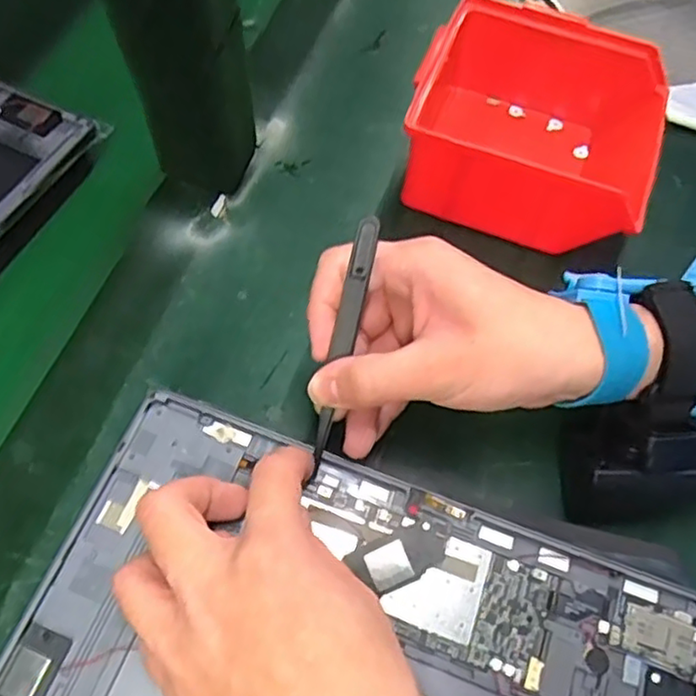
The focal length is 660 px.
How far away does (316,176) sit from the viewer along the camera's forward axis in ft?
1.324

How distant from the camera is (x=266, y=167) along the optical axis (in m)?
0.395

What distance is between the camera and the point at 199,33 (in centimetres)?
30.2

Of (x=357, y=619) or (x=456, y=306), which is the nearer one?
(x=357, y=619)

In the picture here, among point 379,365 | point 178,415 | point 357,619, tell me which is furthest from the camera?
point 178,415

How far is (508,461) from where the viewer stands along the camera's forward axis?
0.324 meters

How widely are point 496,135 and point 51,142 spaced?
0.896 ft

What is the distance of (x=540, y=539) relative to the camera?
28.2 centimetres

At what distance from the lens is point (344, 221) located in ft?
1.288

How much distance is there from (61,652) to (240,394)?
0.135m

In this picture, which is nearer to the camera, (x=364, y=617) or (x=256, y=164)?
(x=364, y=617)

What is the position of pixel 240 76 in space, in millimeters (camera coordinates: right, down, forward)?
(-56, -142, 343)

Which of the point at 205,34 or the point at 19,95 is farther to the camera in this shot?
the point at 19,95

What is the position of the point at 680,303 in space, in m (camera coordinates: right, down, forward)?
(0.137, -0.018, 0.273)

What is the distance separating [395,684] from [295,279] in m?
0.225

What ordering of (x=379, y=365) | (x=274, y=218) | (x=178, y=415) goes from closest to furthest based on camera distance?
(x=379, y=365)
(x=178, y=415)
(x=274, y=218)

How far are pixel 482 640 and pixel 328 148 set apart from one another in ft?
0.957

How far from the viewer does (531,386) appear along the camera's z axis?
26.2 cm

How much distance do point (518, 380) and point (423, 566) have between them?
0.282 feet

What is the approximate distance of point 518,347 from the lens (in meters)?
0.259

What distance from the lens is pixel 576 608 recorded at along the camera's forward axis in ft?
0.892

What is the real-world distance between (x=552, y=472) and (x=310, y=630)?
170mm

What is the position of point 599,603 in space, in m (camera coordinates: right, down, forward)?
(0.103, 0.105, 0.273)
